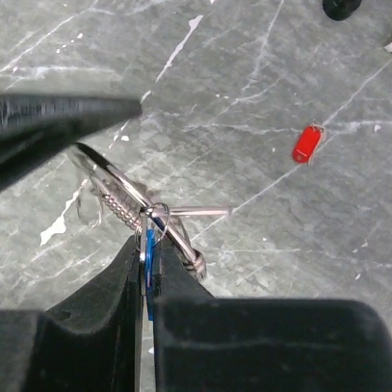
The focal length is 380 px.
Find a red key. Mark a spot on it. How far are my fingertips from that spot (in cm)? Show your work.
Where the fingertips would meet: at (159, 242), depth ≈ 14.9 cm
Red key: at (306, 143), depth ≈ 45.7 cm
Forward = object depth − fingertip depth = 45.7 − 14.9 = 30.8 cm
Right of the fingertips ≈ 17.2 cm
Down from the fingertips ≈ -8.4 cm
Straight-line distance = √(forward² + right² + down²) = √(30.8² + 17.2² + (-8.4)²) = 36.3 cm
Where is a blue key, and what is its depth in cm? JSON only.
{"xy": [151, 258], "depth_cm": 11.9}
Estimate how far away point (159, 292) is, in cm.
9.0
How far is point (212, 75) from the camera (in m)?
0.45
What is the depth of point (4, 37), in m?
0.42
